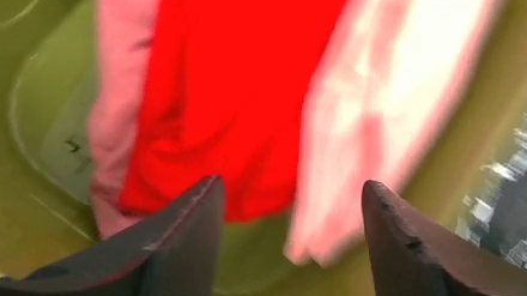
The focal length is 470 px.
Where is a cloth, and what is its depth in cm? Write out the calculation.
Location: (394, 72)
Endpoints: (321, 62), (448, 119)
Size in the image = sqrt((448 - 321)^2 + (119 - 62)^2) = 139 px
Physical size ≈ 8.3 cm
Depth = focal length * physical size / size in the image = 470 * 8.3 / 139 = 28.1 cm
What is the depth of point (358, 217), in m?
0.276
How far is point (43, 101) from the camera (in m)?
0.325
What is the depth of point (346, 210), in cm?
27.5
